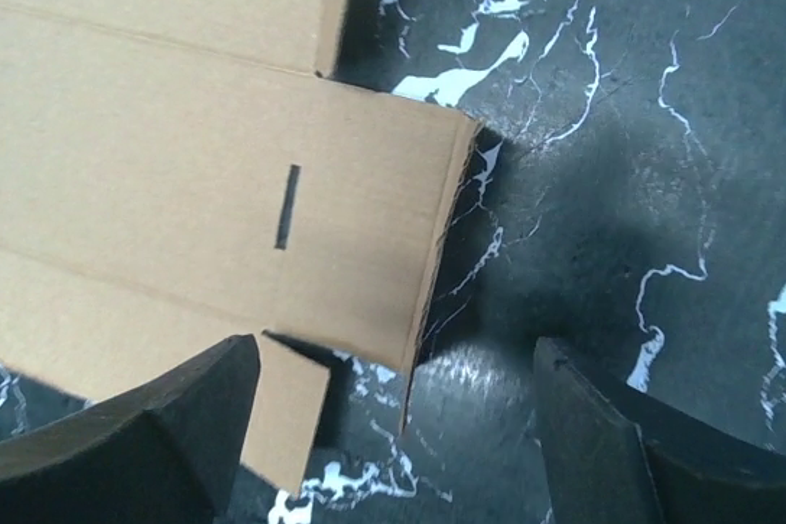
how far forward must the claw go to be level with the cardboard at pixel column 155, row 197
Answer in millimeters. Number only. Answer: 89
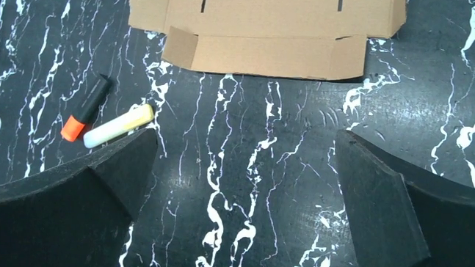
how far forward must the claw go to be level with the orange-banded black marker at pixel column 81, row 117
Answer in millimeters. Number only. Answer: 190
